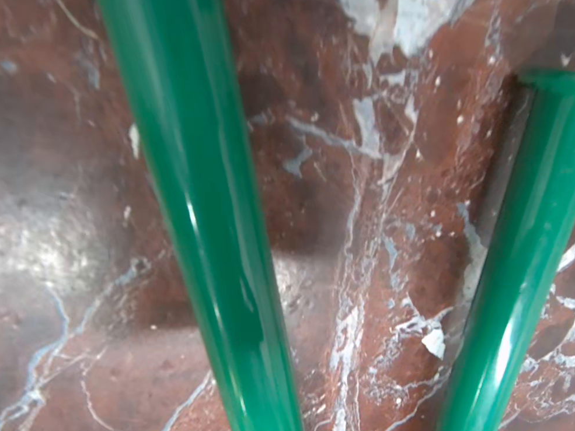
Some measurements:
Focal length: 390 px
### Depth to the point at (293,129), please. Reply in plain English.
The point at (293,129) sits about 4.4 inches away.

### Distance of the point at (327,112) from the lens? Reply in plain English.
Roughly 4.5 inches from the viewpoint.

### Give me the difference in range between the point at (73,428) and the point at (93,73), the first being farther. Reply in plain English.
Depth difference is 1.1 inches.

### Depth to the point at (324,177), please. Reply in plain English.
Looks like 4.7 inches.

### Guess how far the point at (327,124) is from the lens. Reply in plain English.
Estimated at 4.5 inches.

